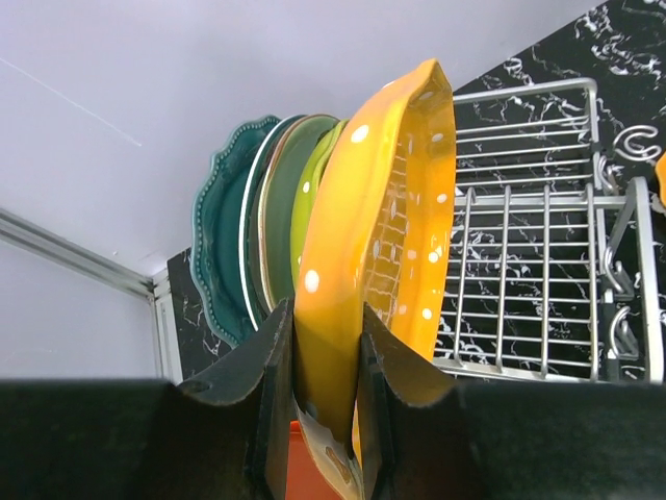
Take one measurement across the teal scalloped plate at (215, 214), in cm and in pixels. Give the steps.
Actual size ≈ 14.9 cm
Edges: (216, 333), (240, 125)
Apparent size = sqrt((240 - 216)^2 + (333 - 125)^2) = 209 px
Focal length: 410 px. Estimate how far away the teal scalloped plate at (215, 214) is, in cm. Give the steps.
Distance from the camera = focal length * actual size / apparent size = 410 * 14.9 / 209 = 29.2 cm
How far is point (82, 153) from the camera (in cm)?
55.9
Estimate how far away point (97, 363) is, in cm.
63.0
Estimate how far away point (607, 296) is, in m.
0.404
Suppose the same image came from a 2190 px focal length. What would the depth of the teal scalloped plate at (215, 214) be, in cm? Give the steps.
Distance from the camera = focal length * actual size / apparent size = 2190 * 14.9 / 209 = 156.1 cm
